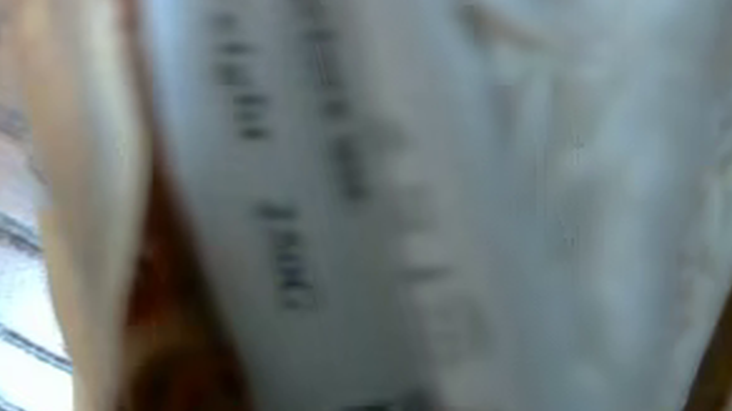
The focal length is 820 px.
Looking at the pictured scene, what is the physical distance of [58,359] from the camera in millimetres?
97

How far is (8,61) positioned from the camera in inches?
3.40

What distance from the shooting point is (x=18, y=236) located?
0.093m

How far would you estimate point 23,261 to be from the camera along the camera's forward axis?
9.4cm

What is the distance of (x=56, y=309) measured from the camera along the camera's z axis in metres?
0.095
